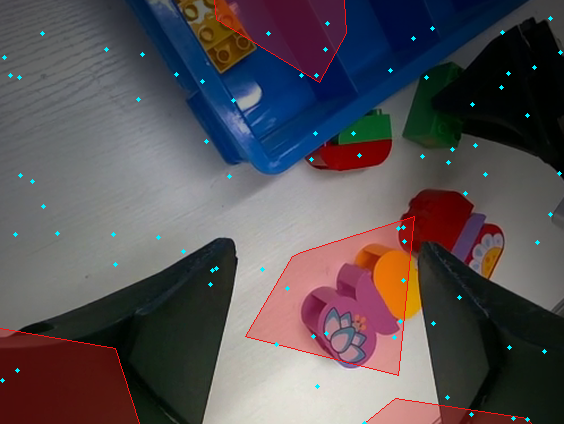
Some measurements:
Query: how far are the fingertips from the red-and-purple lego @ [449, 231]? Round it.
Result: approximately 10 inches
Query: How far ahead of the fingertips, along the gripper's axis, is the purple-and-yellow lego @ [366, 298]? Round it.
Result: approximately 3 inches
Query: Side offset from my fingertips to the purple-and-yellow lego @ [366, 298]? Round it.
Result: right 1 inch
